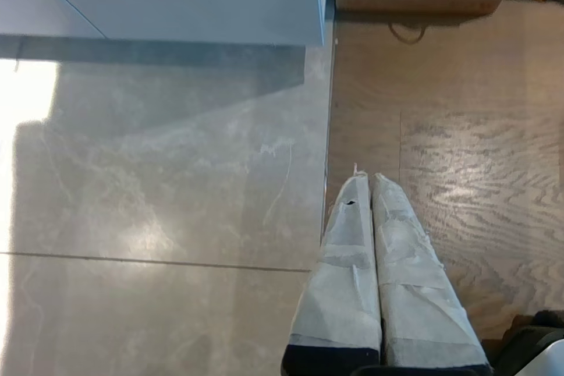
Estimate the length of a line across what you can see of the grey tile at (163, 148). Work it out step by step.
Real size ≈ 59.2 cm
Edges: (14, 140), (325, 157)
Size in the image = √((325 − 14)² + (157 − 140)²) = 311 px
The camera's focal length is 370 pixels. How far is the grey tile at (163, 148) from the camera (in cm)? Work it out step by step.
Depth = focal length × real size ÷ size in the image = 370 × 59.2 ÷ 311 = 70.4 cm
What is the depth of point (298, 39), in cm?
57.7
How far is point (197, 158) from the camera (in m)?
0.679
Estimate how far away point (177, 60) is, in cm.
71.0
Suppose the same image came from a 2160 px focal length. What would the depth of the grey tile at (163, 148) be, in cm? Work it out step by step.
Depth = focal length × real size ÷ size in the image = 2160 × 59.2 ÷ 311 = 411.2 cm
